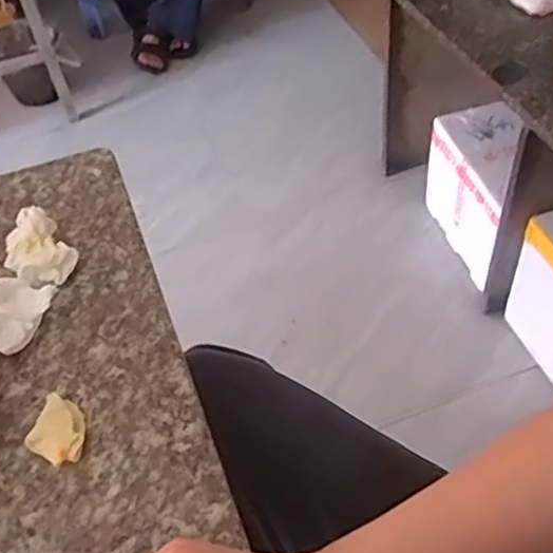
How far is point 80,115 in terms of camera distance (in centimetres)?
181.3

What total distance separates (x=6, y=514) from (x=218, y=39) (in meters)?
1.880

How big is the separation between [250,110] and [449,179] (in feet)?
2.080

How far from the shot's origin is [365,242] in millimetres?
1450

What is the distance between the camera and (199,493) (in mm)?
373

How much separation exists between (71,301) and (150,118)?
1.377 meters

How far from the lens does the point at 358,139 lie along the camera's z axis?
1644 mm

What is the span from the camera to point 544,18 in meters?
1.092

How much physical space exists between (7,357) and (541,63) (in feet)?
3.003

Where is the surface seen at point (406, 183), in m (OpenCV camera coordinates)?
(0.315, -0.225, 1.519)

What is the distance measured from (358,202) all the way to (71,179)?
102.1 centimetres

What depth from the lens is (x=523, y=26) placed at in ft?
3.575

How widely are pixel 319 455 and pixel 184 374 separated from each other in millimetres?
151

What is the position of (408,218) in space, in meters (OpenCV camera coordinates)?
(0.306, -0.133, 1.456)

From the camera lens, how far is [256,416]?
0.520 metres

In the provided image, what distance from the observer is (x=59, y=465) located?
1.280 feet

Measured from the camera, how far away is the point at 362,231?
1453 mm

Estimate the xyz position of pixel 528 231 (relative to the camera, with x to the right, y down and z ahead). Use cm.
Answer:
(43.8, -7.8, 108.8)
